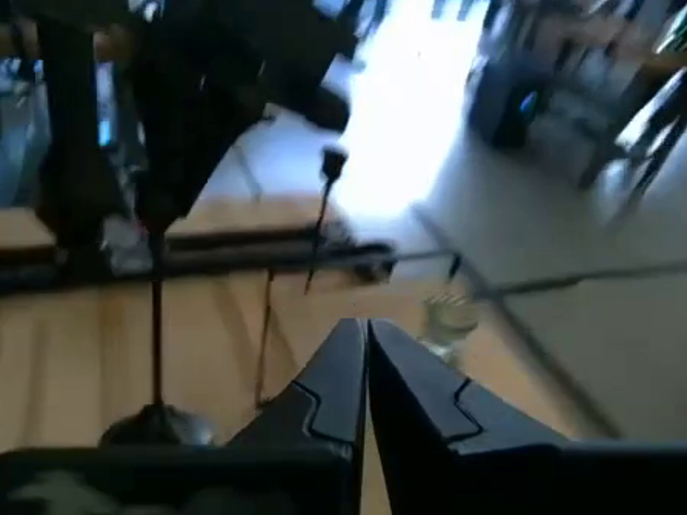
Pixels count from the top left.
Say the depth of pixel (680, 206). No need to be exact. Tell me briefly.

By my estimate, pixel (680, 206) is 344 centimeters from the camera.

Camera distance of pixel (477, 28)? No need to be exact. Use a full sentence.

In this image, the depth of pixel (477, 28) is roughly 435 centimeters.

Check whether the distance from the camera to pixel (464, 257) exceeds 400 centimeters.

no

